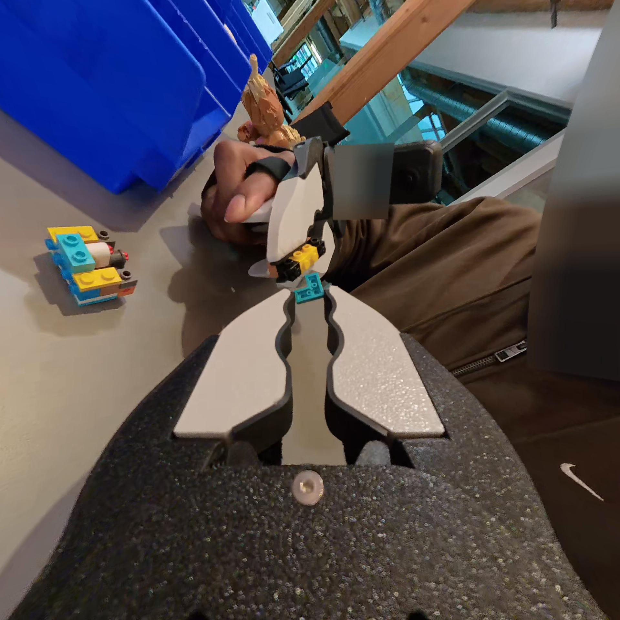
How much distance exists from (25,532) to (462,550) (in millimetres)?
127

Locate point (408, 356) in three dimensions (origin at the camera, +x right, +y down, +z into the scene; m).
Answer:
(0.032, 0.015, 0.085)

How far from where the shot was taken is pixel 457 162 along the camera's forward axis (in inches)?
155.81

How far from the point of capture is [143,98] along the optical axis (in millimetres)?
138

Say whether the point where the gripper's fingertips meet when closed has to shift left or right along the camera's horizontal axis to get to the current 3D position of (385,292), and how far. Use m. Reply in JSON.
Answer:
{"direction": "right", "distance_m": 0.112}

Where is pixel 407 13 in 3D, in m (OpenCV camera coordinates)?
(0.458, -1.392, 1.219)

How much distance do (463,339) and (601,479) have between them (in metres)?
0.142

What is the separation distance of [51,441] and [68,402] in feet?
0.049

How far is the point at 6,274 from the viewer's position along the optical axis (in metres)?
0.112

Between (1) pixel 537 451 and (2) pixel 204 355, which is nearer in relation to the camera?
(2) pixel 204 355

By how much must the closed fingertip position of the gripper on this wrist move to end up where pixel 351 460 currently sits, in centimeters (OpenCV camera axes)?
(3.9, 14.6, 9.2)

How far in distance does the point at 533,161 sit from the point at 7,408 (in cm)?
281.5

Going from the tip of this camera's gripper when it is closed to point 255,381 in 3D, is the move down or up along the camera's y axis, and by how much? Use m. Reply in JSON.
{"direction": "down", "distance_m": 0.030}

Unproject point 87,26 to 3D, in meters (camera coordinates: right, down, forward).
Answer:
(-0.102, -0.130, 0.119)

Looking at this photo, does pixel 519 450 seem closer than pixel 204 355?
No

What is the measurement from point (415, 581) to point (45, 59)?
0.238 meters

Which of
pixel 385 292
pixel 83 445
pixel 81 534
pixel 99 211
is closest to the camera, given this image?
pixel 81 534

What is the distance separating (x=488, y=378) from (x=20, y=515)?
1.070 feet

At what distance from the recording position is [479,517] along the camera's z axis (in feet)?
0.150

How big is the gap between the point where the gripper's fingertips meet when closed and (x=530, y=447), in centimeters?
24.3

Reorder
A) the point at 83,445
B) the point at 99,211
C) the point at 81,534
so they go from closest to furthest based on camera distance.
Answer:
the point at 81,534 → the point at 83,445 → the point at 99,211

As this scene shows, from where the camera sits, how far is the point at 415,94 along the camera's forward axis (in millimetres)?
4560

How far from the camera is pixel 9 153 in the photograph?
13.8cm

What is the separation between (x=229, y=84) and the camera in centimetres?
28.4

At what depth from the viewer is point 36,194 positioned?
0.139m

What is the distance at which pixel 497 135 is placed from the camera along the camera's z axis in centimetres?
292.5

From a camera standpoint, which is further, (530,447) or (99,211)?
(530,447)
